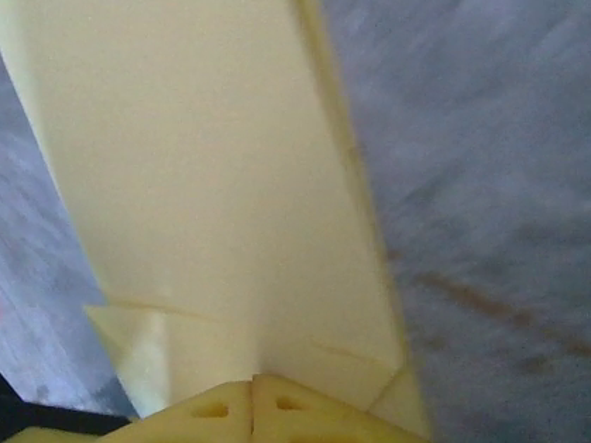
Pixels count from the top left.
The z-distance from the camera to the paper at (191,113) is 8 cm.
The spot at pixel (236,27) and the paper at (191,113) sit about 2 cm from each other.
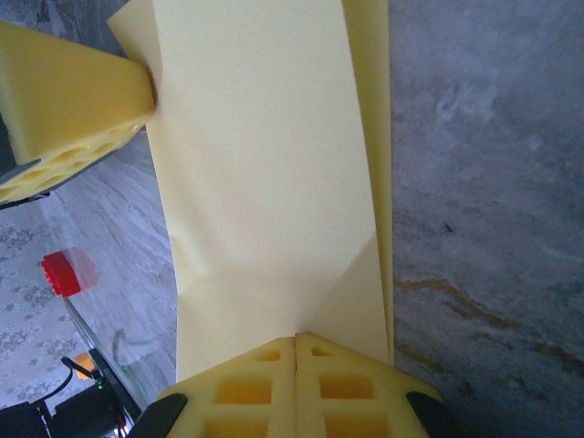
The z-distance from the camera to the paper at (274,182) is 8 cm.
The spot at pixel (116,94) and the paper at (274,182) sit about 6 cm from each other.
